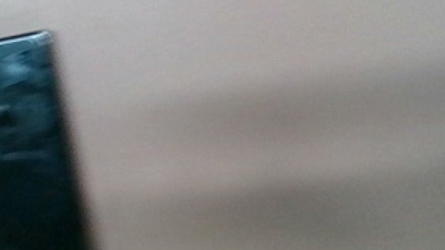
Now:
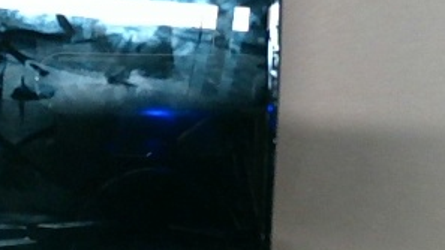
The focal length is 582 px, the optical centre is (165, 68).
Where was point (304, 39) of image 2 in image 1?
[99, 77]
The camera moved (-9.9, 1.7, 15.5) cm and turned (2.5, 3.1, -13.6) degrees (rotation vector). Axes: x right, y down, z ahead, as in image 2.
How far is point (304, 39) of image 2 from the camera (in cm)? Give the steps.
In image 1: (99, 77)
Lens distortion: small
Without the rotation = (99, 77) rotated by (-2.5, -3.1, 13.6) degrees = (64, 83)
Shift in x = 64 − 304 = -240 px
Pixels from centre = 64 − 165 = -101 px
Depth = (focal length × move right − pixels from centre × move ahead) / shift = (582 × (-9.9) − (-101) × 15.5) / (-240) = (-5761.8 − (-1565.5)) / (-240) = -4196.3 / (-240) = 17.5 cm
